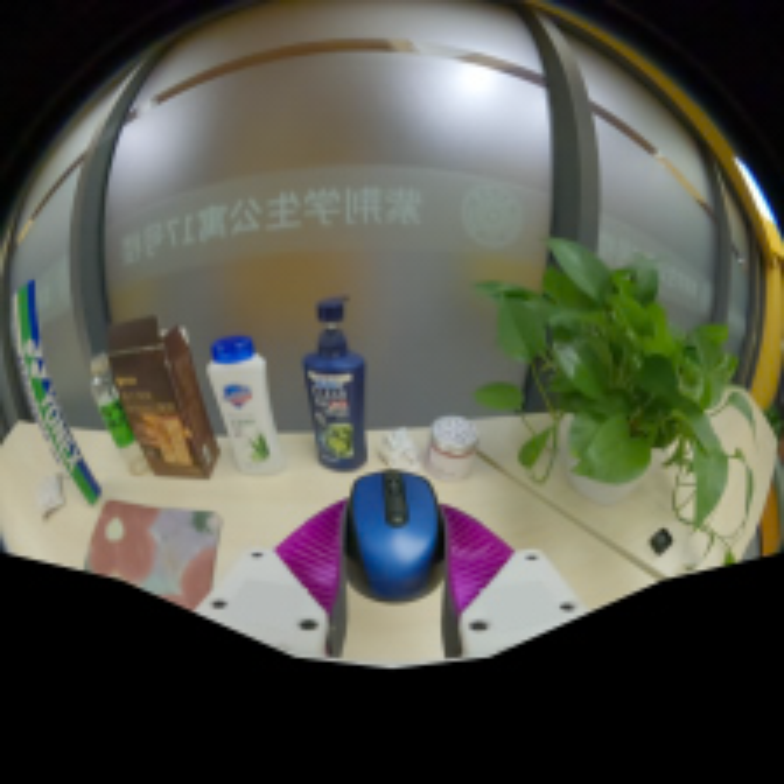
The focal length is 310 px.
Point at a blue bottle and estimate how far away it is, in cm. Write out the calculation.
Position in the image: (334, 376)
Edge pixels: (306, 386), (362, 383)
Apparent size = √((362 - 306)² + (386 - 383)²) = 56 px
Actual size ≈ 7.1 cm
Depth = focal length · actual size / apparent size = 310 · 7.1 / 56 = 39.3 cm
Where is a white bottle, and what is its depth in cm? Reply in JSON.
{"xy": [239, 372], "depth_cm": 33.6}
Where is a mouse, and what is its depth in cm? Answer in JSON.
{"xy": [393, 519], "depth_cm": 11.4}
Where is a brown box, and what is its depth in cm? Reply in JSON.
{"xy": [152, 372], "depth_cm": 29.7}
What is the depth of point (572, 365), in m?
0.268
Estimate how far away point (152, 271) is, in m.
0.411
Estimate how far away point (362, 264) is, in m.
0.482
